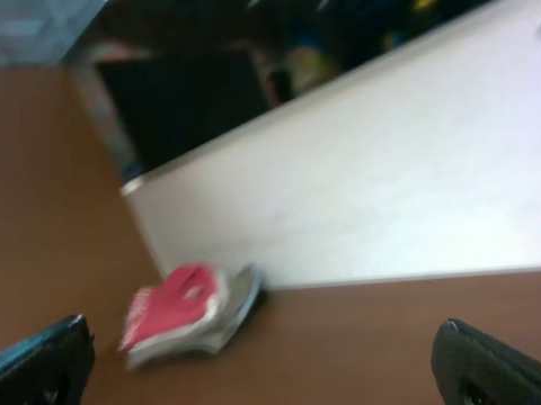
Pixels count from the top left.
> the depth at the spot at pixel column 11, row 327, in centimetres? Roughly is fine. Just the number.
84
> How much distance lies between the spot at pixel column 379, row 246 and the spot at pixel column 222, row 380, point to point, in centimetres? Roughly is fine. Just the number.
37
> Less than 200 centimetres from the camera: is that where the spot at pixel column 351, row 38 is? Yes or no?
yes
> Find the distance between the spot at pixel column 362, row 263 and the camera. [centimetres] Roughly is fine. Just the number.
74
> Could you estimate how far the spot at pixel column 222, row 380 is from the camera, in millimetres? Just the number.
599
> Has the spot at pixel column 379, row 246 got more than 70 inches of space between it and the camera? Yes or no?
no
